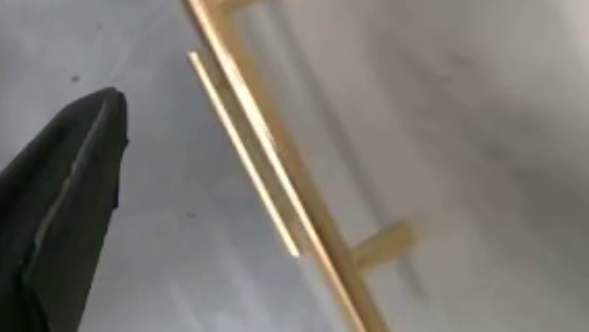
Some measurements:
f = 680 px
So how far away from us is the point at x=177, y=23 in this picture in cm?
=> about 65.7 centimetres
How far back from the lens is the point at x=125, y=67 in cm?
=> about 64.3 centimetres
Can you measure the point at x=177, y=23 to the point at x=191, y=179 in cm?
=> about 15.0 centimetres
is the point at x=218, y=171 closer than 90 centimetres to the camera
=> yes
Camera-to-point at x=191, y=179 range in cm?
=> about 64.8 centimetres
Give me the depth of the point at x=131, y=189. Give it in cm.
=> about 63.7 centimetres
